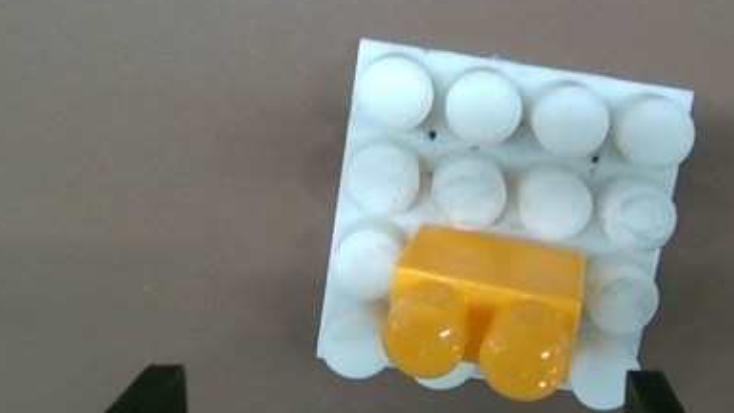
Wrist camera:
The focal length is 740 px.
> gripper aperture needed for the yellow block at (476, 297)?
about 6.2 centimetres
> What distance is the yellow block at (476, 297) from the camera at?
about 24.4 centimetres
